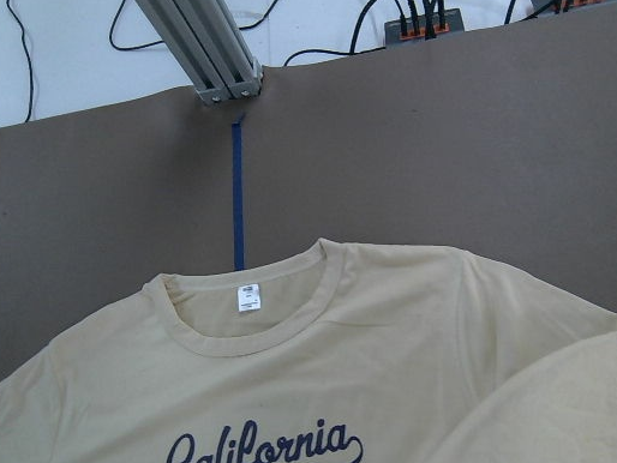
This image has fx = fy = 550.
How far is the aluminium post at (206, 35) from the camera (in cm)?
54.2
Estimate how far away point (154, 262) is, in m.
0.56
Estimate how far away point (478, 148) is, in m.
0.52
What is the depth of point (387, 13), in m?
0.70
